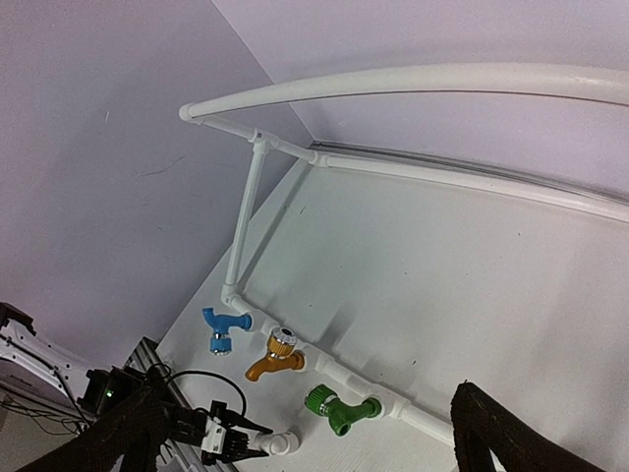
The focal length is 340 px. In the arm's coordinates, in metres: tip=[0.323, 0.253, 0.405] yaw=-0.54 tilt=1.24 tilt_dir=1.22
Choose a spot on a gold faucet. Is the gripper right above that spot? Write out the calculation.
Gold faucet: at (280, 358)
Going straight down, the gripper lands at: (458, 450)
Gap right in the picture ≈ -0.206 m
Gap up in the picture ≈ 0.151 m
Picture right, in the arm's axes = (cos(yaw), sin(yaw)) = (cos(-0.54), sin(-0.54)) = (0.858, -0.514)
Picture up, in the arm's axes = (-sin(yaw), cos(yaw)) = (0.514, 0.858)
Move = gap right * picture right + gap up * picture up = -0.206 * (0.858, -0.514) + 0.151 * (0.514, 0.858) = (-0.099, 0.235) m
Target = tip + move = (0.323, 0.253) + (-0.099, 0.235) = (0.224, 0.488) m
Distance to move = sqrt((-0.099)^2 + 0.235^2) = 0.255 m
Lined up (within 0.02 m)? 0.255 >= 0.02, so no
